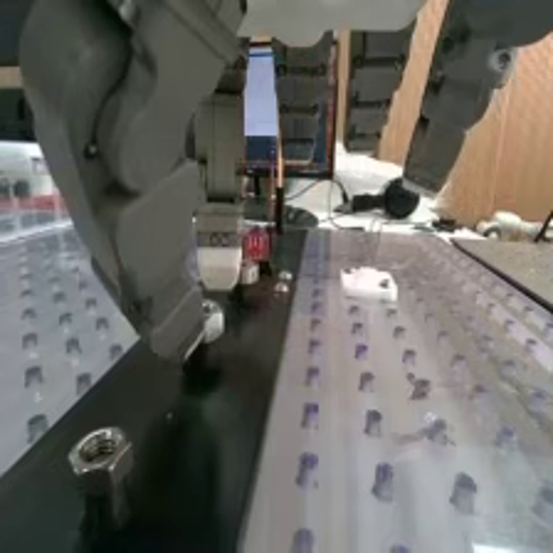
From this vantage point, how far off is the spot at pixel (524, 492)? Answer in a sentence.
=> It's about 103 mm away.
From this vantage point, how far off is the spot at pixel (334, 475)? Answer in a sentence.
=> It's about 106 mm away.
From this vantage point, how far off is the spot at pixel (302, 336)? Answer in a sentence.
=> It's about 186 mm away.
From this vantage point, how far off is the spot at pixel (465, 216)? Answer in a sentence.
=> It's about 2410 mm away.
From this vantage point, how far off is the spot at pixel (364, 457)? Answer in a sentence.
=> It's about 113 mm away.
